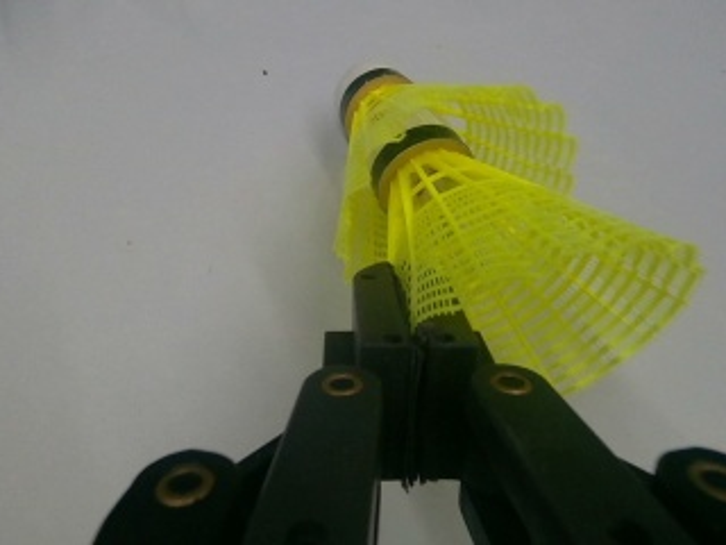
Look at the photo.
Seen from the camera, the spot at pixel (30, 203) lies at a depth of 14.6 centimetres.
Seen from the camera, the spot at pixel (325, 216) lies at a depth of 15.7 centimetres.
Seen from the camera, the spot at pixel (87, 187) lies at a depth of 15.1 centimetres.
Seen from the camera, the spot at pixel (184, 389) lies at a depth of 12.3 centimetres.
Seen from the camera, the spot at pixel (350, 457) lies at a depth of 5.6 centimetres.
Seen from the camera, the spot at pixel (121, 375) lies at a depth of 12.3 centimetres.
